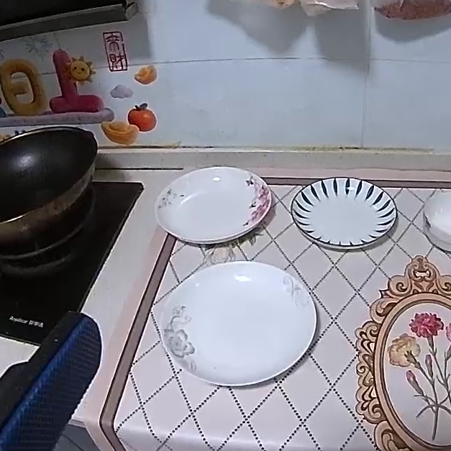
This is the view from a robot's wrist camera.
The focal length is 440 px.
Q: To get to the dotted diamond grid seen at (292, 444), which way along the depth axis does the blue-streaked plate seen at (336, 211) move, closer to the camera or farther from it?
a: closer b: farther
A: a: closer
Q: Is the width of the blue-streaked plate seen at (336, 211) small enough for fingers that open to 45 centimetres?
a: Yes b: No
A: a: Yes
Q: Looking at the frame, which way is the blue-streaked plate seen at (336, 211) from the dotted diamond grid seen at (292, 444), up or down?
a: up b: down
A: a: up
